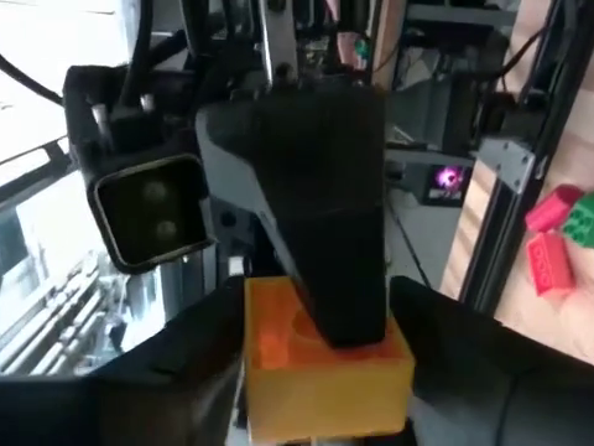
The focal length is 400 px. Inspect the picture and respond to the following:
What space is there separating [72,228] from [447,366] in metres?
4.060

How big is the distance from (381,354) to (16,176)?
3.484 meters

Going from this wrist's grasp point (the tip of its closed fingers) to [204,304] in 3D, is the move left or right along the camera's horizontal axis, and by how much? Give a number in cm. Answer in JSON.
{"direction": "left", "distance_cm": 2.5}

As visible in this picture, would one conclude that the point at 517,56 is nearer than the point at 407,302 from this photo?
No

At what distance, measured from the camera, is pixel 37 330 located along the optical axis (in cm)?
323.8

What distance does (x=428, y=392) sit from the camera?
0.084 m

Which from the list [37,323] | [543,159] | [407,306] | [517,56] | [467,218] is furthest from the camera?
[37,323]

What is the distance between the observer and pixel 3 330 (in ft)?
9.704

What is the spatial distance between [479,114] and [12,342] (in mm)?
3704

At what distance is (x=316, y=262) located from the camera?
0.287 feet

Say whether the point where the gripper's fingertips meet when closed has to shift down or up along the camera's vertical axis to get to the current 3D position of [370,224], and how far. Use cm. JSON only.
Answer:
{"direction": "up", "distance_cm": 2.0}

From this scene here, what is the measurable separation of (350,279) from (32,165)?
11.864 feet

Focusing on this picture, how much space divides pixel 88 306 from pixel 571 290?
401.9cm

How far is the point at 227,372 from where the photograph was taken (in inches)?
3.20

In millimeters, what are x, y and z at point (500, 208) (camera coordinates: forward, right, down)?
(567, 282, -20)

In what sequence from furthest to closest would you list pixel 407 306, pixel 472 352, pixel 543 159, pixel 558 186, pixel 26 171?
pixel 26 171, pixel 543 159, pixel 558 186, pixel 407 306, pixel 472 352

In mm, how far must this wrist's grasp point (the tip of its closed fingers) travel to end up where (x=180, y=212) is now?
86

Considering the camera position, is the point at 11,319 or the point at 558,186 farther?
the point at 11,319

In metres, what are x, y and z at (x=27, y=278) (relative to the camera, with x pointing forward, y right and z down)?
(3.164, -2.210, 0.451)

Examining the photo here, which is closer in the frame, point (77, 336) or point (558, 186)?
point (558, 186)

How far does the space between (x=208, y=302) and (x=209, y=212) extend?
0.309 feet

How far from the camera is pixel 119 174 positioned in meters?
0.153

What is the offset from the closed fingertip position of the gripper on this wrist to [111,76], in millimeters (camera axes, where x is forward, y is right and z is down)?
(105, -107, -101)

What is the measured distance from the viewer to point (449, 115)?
1.483ft

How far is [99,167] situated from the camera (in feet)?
0.503

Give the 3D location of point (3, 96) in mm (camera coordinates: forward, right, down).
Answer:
(2909, -2221, -959)

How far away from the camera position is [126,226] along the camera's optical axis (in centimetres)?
16.1
